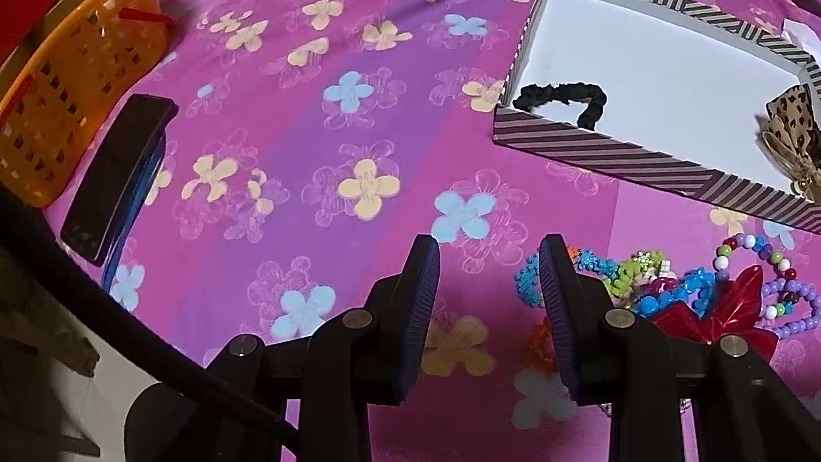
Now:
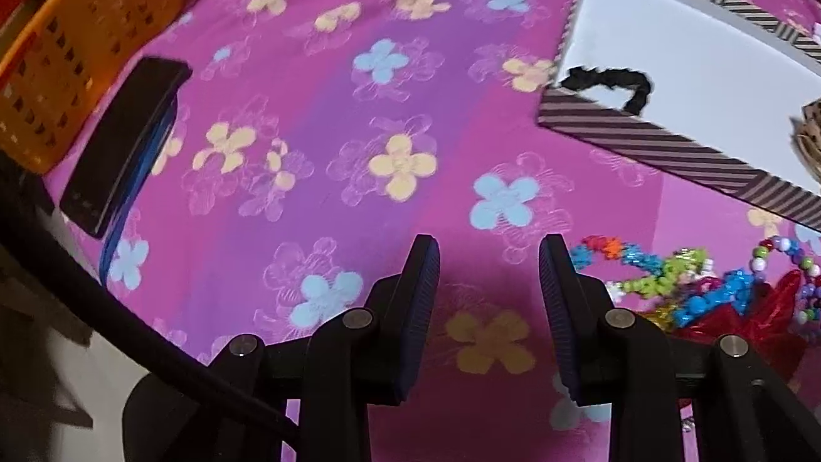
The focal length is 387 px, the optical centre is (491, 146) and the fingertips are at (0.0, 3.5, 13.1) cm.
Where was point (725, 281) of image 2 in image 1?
[684, 281]
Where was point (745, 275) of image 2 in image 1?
[706, 274]
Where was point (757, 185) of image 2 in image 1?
[714, 185]
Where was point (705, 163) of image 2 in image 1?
[661, 168]
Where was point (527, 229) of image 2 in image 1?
[485, 241]
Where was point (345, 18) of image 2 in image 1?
[315, 53]
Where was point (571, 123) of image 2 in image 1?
[525, 139]
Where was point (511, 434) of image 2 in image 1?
[477, 433]
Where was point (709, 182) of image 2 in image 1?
[666, 186]
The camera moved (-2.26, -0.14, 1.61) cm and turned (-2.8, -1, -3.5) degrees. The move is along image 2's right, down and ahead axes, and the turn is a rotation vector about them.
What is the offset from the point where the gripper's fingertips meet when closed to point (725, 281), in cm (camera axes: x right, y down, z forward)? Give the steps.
Same point in image 1: (684, 281)
Lens distortion: too large to triangulate
Depth by eye ≈ 18.1 cm
Right of the camera ≈ 13.4 cm
Down from the camera ≈ 7.7 cm
Offset = (right, down, depth) - fingertips = (13.4, 7.7, 18.1) - (0.0, 3.5, 13.1) = (13.4, 4.2, 5.0) cm
Between the fingers? no
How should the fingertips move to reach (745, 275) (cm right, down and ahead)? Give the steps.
Same point in image 1: (706, 274)
Lens distortion: too large to triangulate
Depth by eye ≈ 18.4 cm
Right of the camera ≈ 15.1 cm
Down from the camera ≈ 7.7 cm
Offset = (right, down, depth) - fingertips = (15.1, 7.7, 18.4) - (0.0, 3.5, 13.1) = (15.1, 4.2, 5.3) cm
Between the fingers? no
